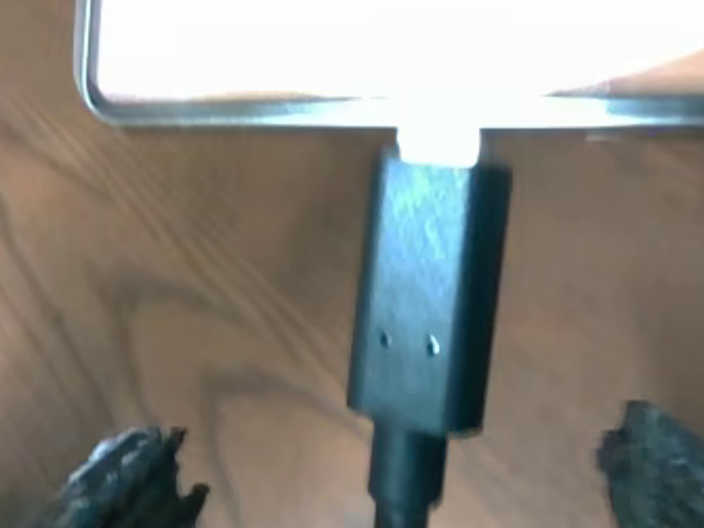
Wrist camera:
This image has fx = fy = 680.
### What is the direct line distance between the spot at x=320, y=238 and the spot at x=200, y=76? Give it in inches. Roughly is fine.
12

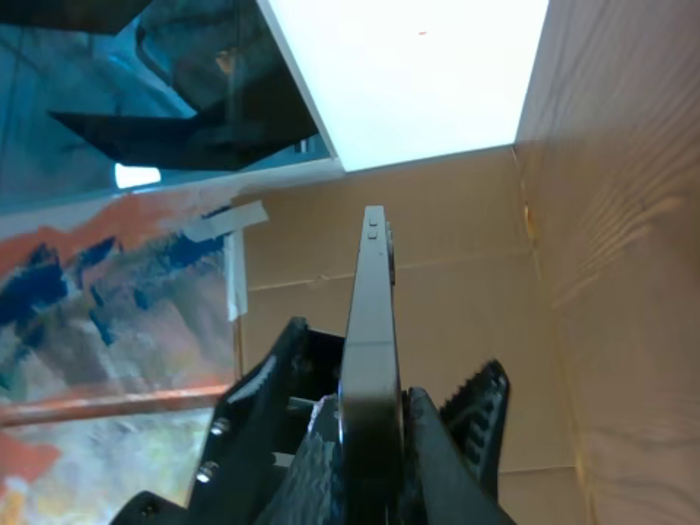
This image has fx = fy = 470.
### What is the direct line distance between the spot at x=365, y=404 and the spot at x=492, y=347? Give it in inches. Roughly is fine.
32

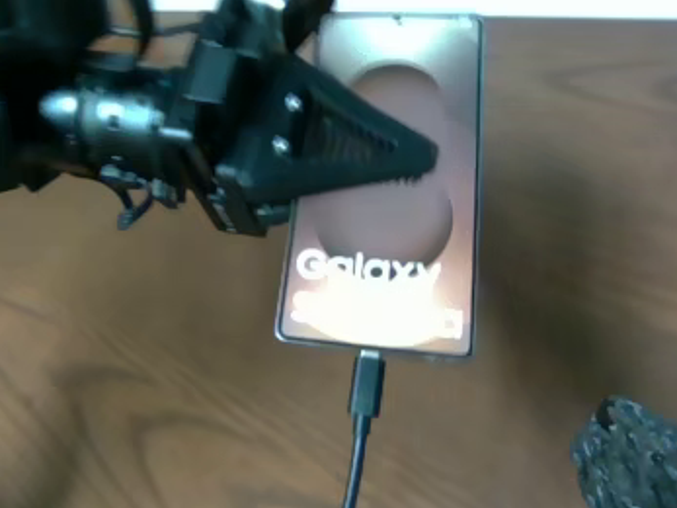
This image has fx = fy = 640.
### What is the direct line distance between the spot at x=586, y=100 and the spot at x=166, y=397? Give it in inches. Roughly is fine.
17

